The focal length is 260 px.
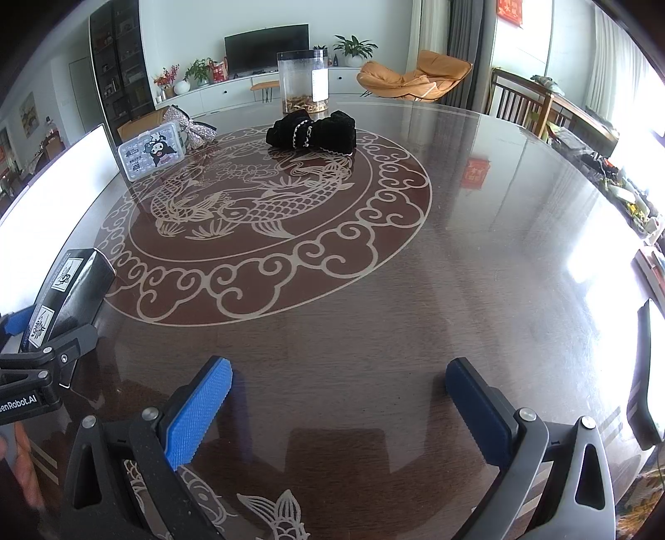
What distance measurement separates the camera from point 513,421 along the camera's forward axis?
6.0 cm

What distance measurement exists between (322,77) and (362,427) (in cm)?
49.4

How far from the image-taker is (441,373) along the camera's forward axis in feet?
0.40

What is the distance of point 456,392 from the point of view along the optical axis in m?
0.10

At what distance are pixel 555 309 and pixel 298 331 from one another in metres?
0.19

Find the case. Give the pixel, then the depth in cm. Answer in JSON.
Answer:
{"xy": [152, 156], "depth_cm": 25.6}

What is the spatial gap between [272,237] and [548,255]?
243mm

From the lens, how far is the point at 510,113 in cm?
154.4

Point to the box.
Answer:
(69, 295)

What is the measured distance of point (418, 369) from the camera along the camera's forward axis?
0.12m

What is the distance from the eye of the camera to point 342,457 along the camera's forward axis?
98 mm

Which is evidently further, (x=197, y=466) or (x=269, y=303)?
(x=269, y=303)

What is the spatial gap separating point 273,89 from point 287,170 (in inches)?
102.03

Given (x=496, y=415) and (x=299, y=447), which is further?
(x=299, y=447)

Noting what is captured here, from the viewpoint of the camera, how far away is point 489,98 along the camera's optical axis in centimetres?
163.8

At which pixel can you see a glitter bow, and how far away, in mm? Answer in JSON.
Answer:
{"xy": [193, 127], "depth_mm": 280}

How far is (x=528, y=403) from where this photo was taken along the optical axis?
0.10 m

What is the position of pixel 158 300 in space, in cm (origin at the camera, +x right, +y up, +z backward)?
(-12.4, -1.1, -14.9)

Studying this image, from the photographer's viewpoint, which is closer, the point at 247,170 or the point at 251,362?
the point at 251,362

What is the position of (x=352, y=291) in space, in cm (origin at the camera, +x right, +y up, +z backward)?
(1.0, -0.5, -15.3)
